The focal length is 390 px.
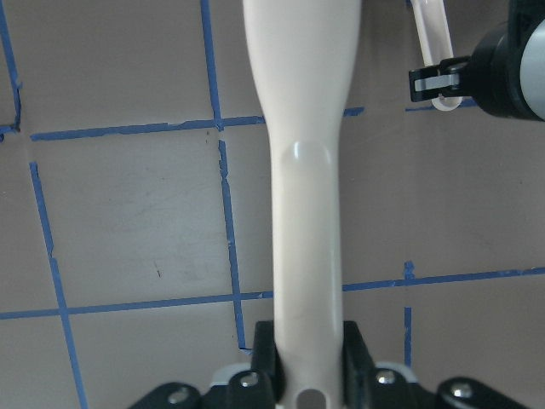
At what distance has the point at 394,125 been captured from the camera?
0.503 meters

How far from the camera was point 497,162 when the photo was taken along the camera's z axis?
51.7 cm

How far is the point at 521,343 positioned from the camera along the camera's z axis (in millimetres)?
582

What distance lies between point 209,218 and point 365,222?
20.8 cm

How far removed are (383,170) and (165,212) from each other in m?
0.291

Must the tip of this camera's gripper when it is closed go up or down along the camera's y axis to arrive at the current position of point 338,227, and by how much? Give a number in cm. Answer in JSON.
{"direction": "up", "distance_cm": 5.0}

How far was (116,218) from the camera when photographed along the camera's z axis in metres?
0.520

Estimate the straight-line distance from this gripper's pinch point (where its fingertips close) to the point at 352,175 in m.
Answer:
0.379

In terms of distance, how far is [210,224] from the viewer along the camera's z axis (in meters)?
0.525

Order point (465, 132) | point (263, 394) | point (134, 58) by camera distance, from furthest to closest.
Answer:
point (465, 132) > point (134, 58) > point (263, 394)

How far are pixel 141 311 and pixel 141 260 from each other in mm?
76

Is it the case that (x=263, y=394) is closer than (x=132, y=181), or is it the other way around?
(x=263, y=394)

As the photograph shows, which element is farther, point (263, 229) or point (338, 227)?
point (263, 229)

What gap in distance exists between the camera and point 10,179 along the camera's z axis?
1.652 ft

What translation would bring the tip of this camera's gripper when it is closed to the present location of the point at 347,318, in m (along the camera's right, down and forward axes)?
(0.092, 0.102, 0.402)

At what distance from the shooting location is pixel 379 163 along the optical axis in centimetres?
51.3

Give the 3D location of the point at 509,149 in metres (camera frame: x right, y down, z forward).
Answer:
(0.306, -0.074, 0.514)

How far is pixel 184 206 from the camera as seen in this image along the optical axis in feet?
1.703

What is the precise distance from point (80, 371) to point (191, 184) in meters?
0.322

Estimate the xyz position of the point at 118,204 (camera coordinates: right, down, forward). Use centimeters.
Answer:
(-20.4, -0.1, 51.6)

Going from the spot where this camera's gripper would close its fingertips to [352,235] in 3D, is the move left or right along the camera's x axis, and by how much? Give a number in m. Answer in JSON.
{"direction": "right", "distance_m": 0.092}

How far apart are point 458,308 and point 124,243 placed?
1.557 feet

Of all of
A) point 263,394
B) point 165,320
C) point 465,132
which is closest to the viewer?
point 263,394

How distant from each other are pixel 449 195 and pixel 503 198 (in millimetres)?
75

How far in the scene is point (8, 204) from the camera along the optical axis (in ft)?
1.676

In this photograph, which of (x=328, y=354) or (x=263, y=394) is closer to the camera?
(x=263, y=394)

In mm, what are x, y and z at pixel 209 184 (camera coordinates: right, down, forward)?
(-85, -28, 514)
